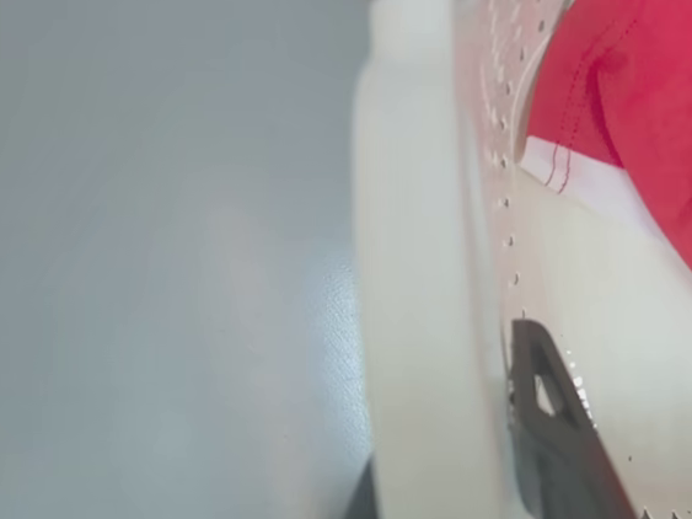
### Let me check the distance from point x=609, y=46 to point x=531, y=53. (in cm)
2.0 cm

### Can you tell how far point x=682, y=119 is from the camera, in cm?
14.1 cm

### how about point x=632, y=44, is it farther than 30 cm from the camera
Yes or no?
no

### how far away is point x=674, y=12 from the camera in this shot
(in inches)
5.3 in

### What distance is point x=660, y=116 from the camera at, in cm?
14.1 cm

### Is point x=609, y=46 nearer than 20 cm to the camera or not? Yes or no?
yes

